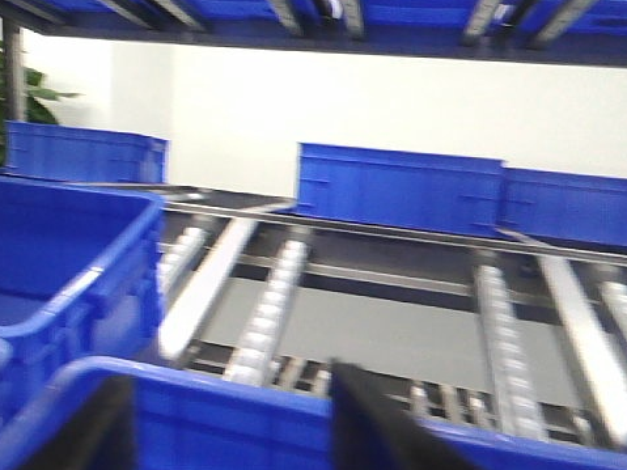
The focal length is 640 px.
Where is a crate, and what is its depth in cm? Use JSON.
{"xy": [46, 151], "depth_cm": 187.9}
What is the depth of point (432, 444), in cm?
8.5
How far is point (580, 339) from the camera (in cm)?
78.6
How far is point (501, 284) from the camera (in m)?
0.98
